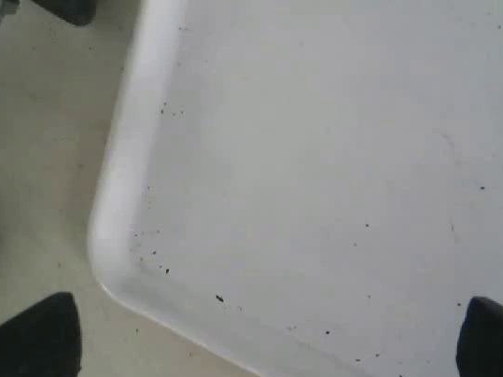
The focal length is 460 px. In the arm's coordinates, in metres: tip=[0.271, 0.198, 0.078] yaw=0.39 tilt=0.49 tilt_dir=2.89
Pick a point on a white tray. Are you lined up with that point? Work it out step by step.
White tray: pixel (341, 168)
Spot straight below the gripper: (343, 270)
Offset right in the picture ≈ -0.002 m
Offset up in the picture ≈ 0.043 m
Picture right, in the arm's axes = (cos(yaw), sin(yaw)) = (cos(0.39), sin(0.39)) = (0.925, 0.380)
Picture up, in the arm's axes = (-sin(yaw), cos(yaw)) = (-0.380, 0.925)
Move = offset right · picture right + offset up · picture up = -0.002 · (0.925, 0.380) + 0.043 · (-0.380, 0.925) = (-0.018, 0.039) m
Goal = tip + move = (0.271, 0.198) + (-0.018, 0.039) = (0.253, 0.237) m
Length of the move = √((-0.018)² + 0.039²) = 0.043 m
Lined up (within 0.02 m)? 0.043 ≥ 0.02, so no
